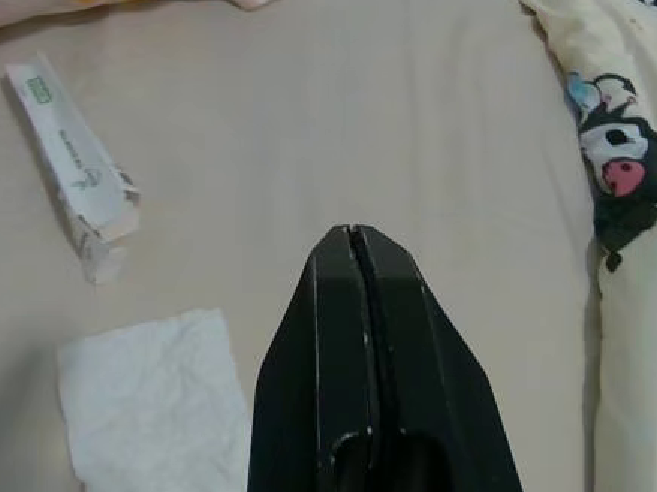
If someone blew on the square tissue @ column 154, row 417 from the side facing the middle of the photo, which way would it drift in the image, right or left?
=> Left
Suppose the lens faces north horizontally: is the square tissue @ column 154, row 417 more to the east or west of the image centre?
=> West
From the middle of the image, which direction, left or right, should a sideways sweep go so that it reaches the border having never met the box @ column 69, row 163?
=> Right
Pushing the box @ column 69, row 163 leftward: does that bring it nearer the image centre?
=> No
